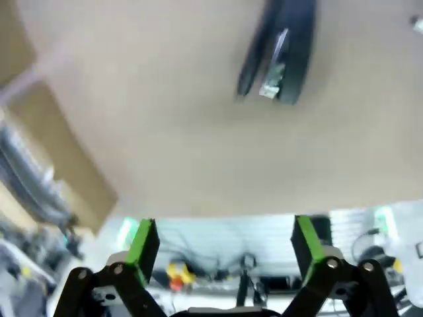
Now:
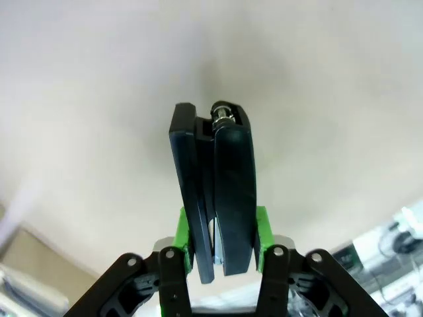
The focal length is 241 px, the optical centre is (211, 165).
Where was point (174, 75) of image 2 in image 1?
out of view
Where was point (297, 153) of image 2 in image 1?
[336, 84]
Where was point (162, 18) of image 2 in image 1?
out of view
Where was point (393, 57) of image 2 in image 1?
out of view
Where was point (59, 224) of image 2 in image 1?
[83, 81]
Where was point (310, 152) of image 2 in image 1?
[347, 89]
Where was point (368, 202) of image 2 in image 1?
[374, 169]
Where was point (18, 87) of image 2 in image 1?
out of view
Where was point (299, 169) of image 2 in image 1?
[332, 100]
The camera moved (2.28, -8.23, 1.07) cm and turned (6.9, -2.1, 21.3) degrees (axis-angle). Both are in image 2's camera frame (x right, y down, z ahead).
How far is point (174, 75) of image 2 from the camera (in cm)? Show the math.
Same point in image 1: out of view, so can't triangulate
Depth by eye ≈ 15.4 cm
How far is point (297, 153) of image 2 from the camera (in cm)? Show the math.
Same point in image 1: (336, 84)
Lens distortion: too large to triangulate
Depth by eye ≈ 19.3 cm
